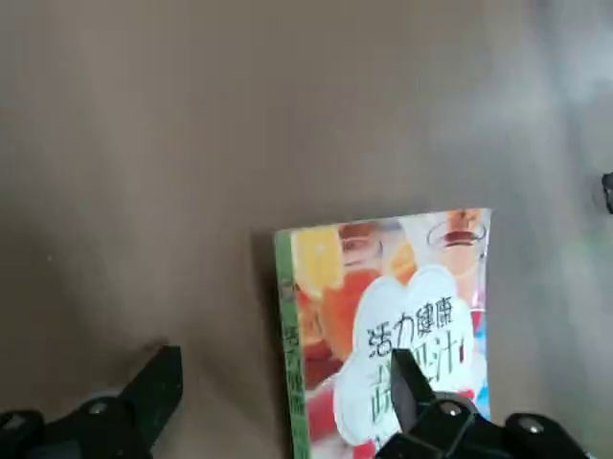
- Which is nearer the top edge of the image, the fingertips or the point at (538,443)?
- the fingertips
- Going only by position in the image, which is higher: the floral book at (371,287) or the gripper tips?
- the floral book at (371,287)
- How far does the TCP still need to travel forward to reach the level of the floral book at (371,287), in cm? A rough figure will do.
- 4 cm
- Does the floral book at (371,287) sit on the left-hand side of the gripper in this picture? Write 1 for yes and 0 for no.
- 0
